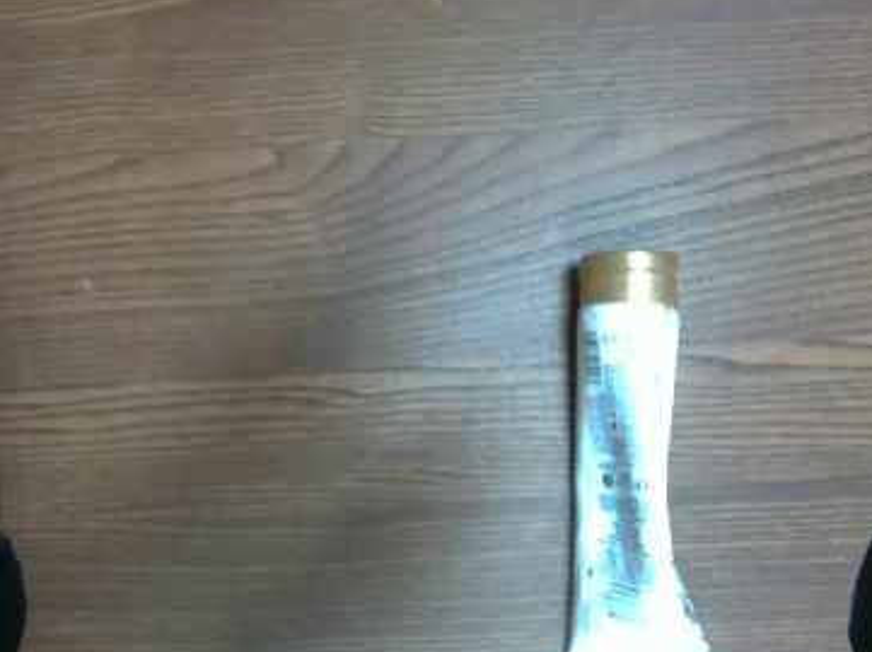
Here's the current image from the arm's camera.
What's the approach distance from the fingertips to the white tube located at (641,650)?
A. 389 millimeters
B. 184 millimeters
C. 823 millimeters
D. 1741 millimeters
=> B
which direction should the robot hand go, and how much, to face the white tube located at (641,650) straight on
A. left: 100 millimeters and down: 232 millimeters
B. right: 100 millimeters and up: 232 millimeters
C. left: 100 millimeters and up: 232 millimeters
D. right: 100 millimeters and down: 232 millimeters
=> D
